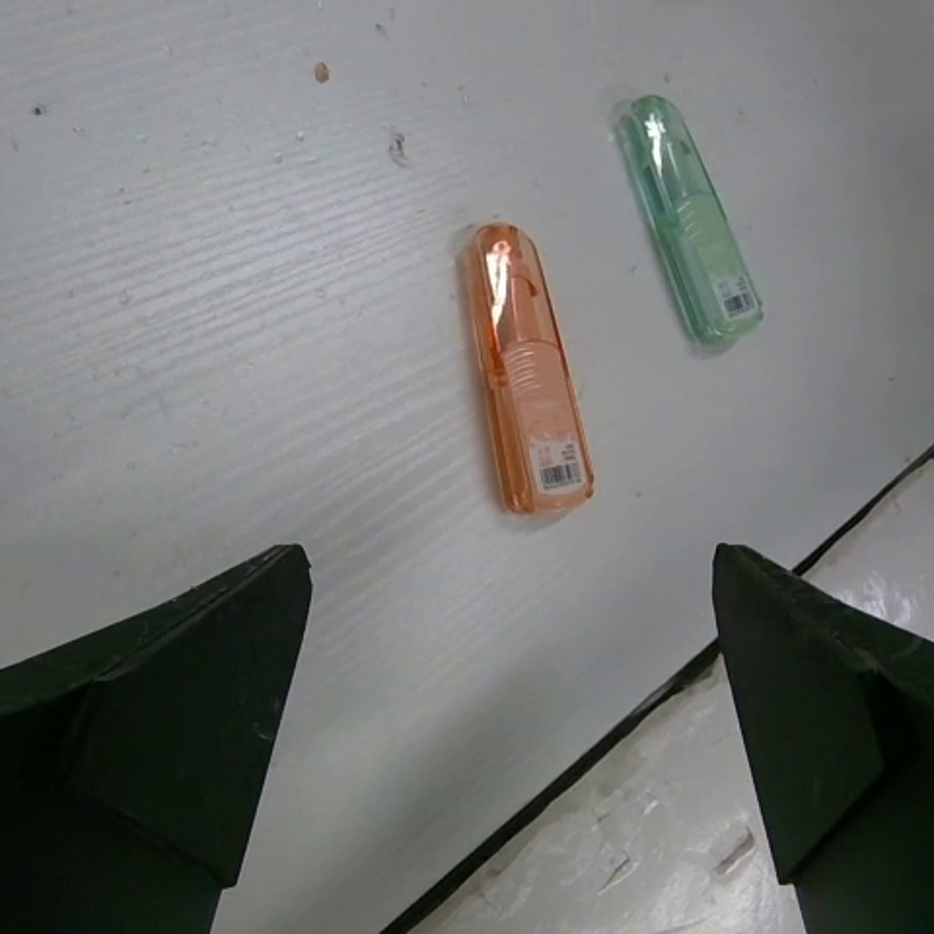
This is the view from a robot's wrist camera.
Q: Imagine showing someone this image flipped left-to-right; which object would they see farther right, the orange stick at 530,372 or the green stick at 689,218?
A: the orange stick
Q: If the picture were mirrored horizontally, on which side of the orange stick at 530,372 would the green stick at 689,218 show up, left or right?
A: left
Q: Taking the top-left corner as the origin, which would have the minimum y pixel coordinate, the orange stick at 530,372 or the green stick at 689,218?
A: the green stick
